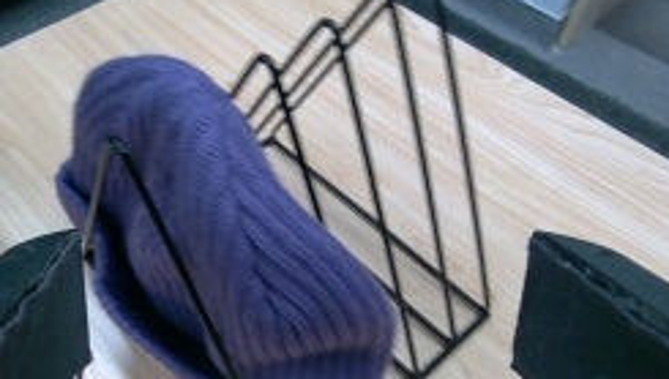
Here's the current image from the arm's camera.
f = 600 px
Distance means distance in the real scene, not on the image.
From pixel (449, 113) to pixel (656, 53) it is 50.5 inches.
Looking through the camera, pixel (69, 28) is about 19.5 inches away.
As the crow flies, pixel (531, 173) to pixel (634, 347) is 14.7 inches.
In camera coordinates, pixel (656, 53) has a depth of 60.4 inches.
Seen from the camera, pixel (634, 347) lies at a depth of 3.0 inches.
The segment joining pixel (255, 88) and pixel (449, 194) has a length of 6.7 inches.
